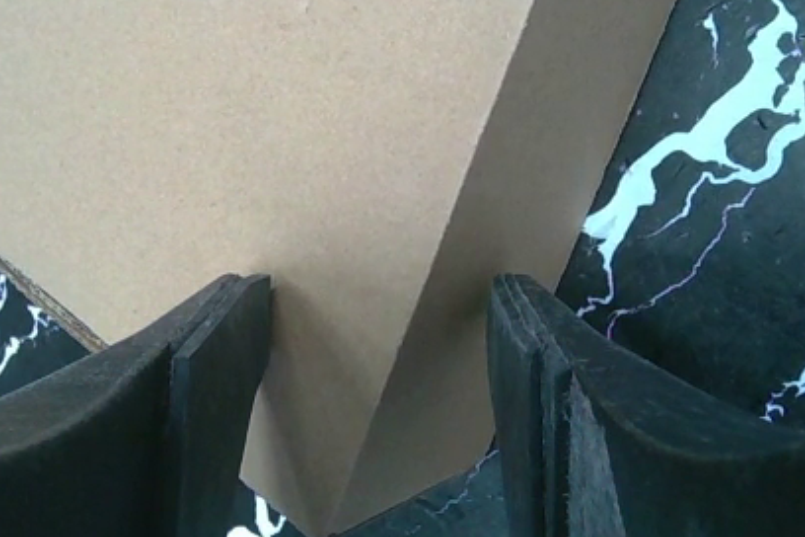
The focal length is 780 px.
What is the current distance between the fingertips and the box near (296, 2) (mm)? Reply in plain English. The box is located 56 millimetres from the end effector's fingertips.
